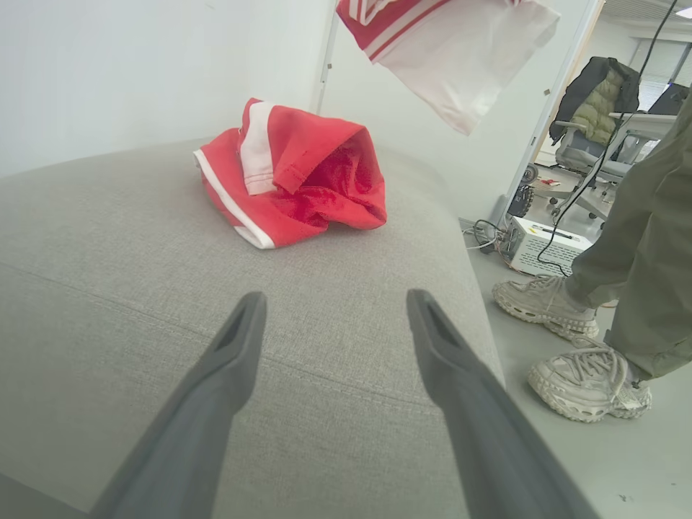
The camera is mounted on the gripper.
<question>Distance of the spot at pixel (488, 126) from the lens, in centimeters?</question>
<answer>138.4</answer>
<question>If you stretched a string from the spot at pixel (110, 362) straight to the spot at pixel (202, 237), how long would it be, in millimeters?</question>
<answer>125</answer>
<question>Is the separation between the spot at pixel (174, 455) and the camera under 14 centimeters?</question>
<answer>Yes.</answer>
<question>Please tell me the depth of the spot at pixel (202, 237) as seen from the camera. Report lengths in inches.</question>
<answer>12.3</answer>
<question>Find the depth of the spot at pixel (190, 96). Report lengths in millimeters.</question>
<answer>812</answer>
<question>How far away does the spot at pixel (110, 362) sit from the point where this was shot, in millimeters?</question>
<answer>234</answer>
